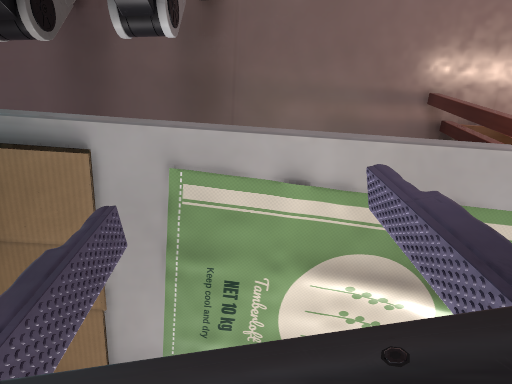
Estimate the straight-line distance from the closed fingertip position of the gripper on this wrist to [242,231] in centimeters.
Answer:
32.9

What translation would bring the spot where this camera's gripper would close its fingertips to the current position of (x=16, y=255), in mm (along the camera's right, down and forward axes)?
(-323, 80, 341)

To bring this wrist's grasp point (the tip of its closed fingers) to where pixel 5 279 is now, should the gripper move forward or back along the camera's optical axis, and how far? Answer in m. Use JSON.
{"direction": "forward", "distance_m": 0.354}

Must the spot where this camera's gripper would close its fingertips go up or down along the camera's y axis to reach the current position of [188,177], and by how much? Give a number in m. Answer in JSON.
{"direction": "up", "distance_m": 0.026}

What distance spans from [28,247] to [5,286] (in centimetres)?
7.7

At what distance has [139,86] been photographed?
124.0 cm

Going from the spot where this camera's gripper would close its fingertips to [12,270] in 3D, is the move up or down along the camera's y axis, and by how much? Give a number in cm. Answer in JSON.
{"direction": "down", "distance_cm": 10.2}

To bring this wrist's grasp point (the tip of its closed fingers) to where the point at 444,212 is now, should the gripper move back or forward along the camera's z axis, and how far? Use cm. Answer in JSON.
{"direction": "back", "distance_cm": 6.9}

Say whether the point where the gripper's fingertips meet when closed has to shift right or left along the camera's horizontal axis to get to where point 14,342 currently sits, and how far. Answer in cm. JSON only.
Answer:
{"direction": "left", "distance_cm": 6.1}

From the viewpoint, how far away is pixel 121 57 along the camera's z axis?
1.21m

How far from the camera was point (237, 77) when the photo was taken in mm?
1219

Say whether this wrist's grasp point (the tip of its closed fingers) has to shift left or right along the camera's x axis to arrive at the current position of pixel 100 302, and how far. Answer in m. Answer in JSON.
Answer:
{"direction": "left", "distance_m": 0.218}

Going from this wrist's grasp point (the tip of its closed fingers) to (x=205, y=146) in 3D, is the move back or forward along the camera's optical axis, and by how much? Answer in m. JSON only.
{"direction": "forward", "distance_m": 0.288}

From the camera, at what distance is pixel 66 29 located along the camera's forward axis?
46.84 inches

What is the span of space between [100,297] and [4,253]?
142 millimetres

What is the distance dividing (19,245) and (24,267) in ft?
0.11

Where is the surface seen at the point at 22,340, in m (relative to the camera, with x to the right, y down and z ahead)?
(-0.067, 0.043, 0.115)

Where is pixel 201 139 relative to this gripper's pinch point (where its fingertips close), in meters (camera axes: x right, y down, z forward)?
(-0.061, -0.073, 0.285)

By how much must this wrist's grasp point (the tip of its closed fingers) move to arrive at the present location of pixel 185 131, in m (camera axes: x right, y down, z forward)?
(-0.080, -0.082, 0.282)

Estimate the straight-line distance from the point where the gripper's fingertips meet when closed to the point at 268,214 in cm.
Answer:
31.8
